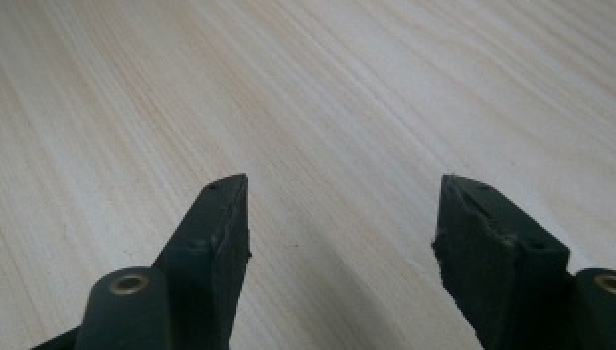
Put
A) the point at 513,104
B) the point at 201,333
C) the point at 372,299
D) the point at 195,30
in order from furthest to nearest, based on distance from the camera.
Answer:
the point at 195,30 > the point at 513,104 > the point at 372,299 > the point at 201,333

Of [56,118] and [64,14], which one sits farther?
[64,14]

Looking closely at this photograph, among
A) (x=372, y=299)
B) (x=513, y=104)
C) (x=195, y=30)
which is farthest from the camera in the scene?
(x=195, y=30)

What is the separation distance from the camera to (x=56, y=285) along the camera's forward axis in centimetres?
14.9

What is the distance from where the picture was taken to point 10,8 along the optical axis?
205mm

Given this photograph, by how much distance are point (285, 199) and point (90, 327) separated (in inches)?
3.95

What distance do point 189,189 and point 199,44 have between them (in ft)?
0.222

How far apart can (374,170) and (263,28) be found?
8.2 cm

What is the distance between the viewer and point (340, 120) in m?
0.167

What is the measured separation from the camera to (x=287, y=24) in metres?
0.188

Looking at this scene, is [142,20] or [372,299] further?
[142,20]

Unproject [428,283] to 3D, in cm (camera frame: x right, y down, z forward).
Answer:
(3.9, 3.5, 14.0)

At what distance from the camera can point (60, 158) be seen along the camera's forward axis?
0.556 feet

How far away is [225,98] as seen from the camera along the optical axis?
17.5 centimetres

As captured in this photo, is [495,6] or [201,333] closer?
[201,333]

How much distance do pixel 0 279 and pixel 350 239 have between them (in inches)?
4.90

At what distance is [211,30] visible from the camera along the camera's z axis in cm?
19.0

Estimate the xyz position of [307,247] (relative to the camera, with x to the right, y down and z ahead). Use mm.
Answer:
(0, 25, 148)

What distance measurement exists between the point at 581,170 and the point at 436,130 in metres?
0.052

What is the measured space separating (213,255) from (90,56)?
0.158 m

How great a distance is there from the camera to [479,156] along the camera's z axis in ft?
0.514

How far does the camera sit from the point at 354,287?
141 millimetres

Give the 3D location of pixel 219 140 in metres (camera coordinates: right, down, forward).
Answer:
(-0.034, -0.013, 0.167)
